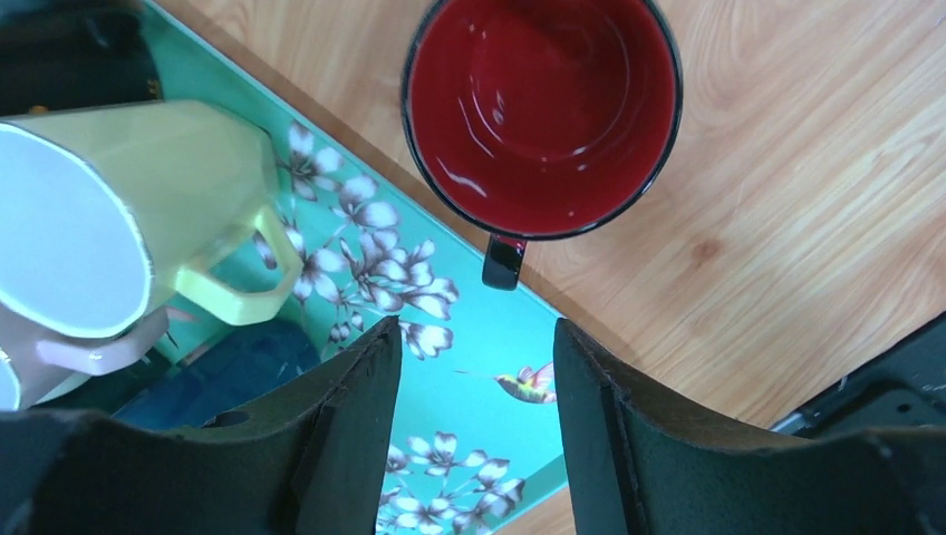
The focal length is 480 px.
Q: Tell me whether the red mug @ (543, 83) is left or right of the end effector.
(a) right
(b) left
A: (a) right
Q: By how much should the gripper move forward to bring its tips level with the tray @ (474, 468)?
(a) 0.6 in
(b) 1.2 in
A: (b) 1.2 in
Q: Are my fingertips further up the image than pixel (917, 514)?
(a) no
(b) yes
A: (b) yes
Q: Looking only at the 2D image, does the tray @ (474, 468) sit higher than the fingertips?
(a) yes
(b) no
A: (b) no
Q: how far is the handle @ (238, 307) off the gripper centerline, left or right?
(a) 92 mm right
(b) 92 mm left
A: (b) 92 mm left
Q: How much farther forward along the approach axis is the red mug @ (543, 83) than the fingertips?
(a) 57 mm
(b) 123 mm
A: (b) 123 mm
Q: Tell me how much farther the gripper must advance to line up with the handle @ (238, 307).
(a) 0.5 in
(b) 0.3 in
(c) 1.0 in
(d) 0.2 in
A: (c) 1.0 in
